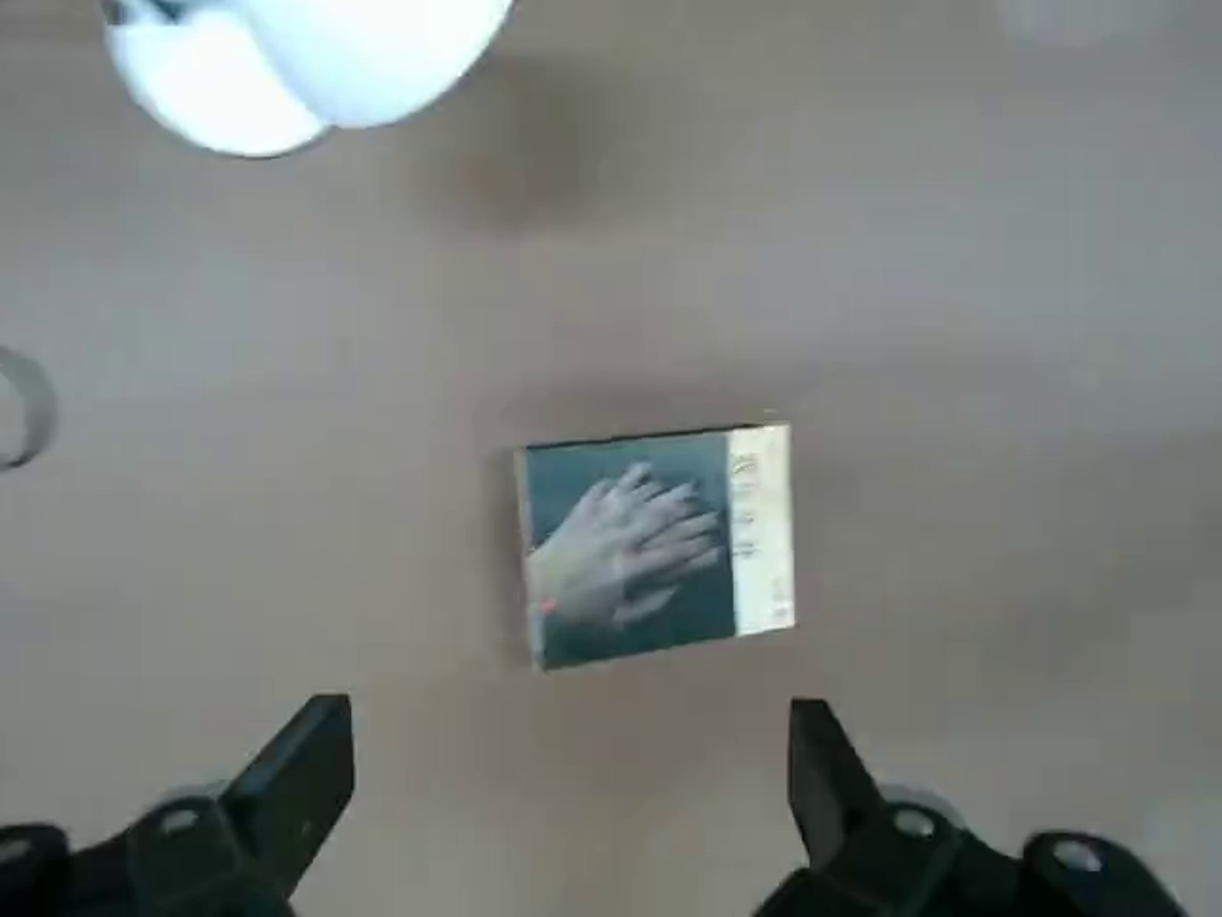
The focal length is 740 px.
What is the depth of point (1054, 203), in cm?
61.5
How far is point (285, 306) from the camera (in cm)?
49.5
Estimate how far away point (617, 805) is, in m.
0.603
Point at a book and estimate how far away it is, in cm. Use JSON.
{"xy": [655, 535], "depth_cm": 55.6}
